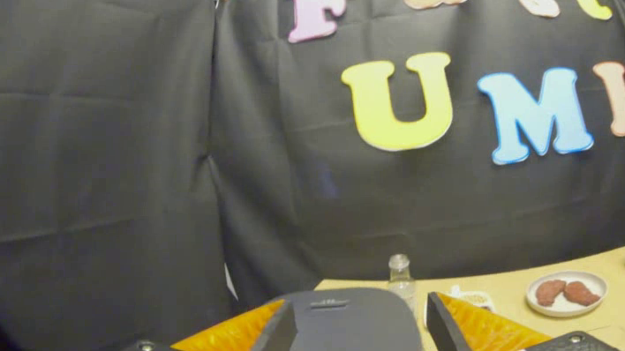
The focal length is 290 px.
i need the depth for the spot at pixel [370, 4]
Use a full sentence.
Answer: Looking through the camera, the spot at pixel [370, 4] is about 85 centimetres away.
Tell me the distance between the camera and the spot at pixel [386, 309]. Use a full sentence.
Answer: In this image, the depth of the spot at pixel [386, 309] is roughly 32 centimetres.
Is the spot at pixel [526, 224] more than 100 centimetres from where the picture was taken? Reply YES or NO.
Answer: NO.
Does the gap between the lens and the spot at pixel [288, 112] exceed 200 centimetres? Reply YES or NO.
Answer: NO.
